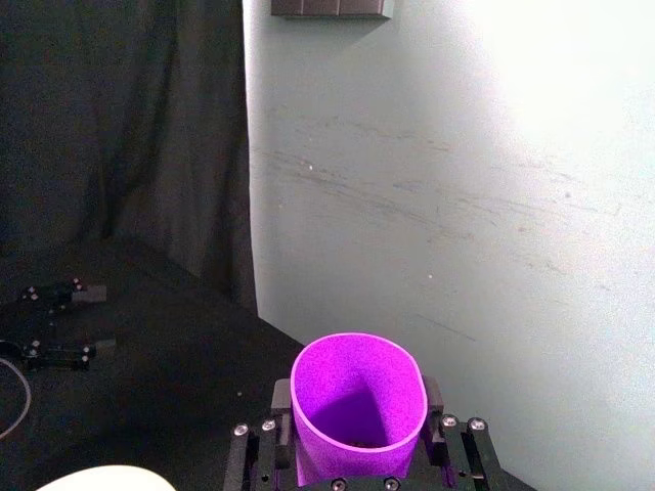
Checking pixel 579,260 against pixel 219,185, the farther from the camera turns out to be pixel 219,185.
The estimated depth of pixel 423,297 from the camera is 798 mm.
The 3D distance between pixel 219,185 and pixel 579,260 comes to 740 mm.
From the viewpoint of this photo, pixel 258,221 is 1060 mm away.
